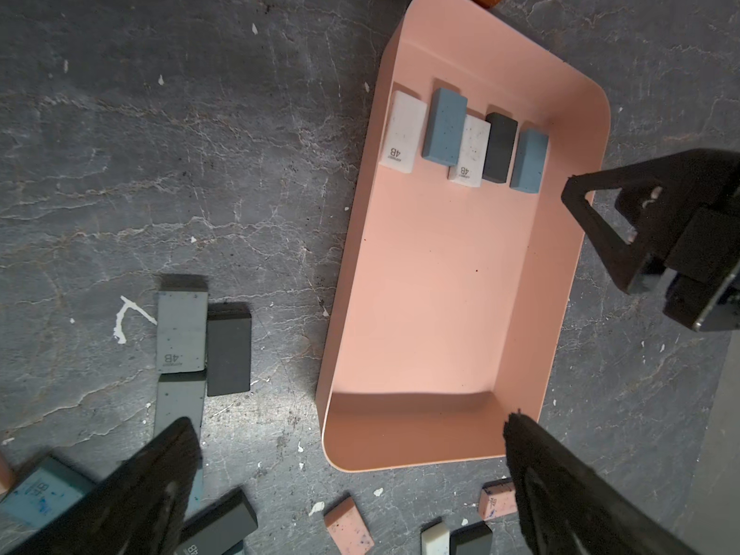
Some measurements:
### How far is the blue eraser laterally from where the fingertips are?
(A) 0.14 metres to the left
(B) 0.14 metres to the right
B

### How much do I need to move up or down, in my own frame, to center the gripper on the blue eraser?
(A) 0.04 metres up
(B) 0.04 metres down
A

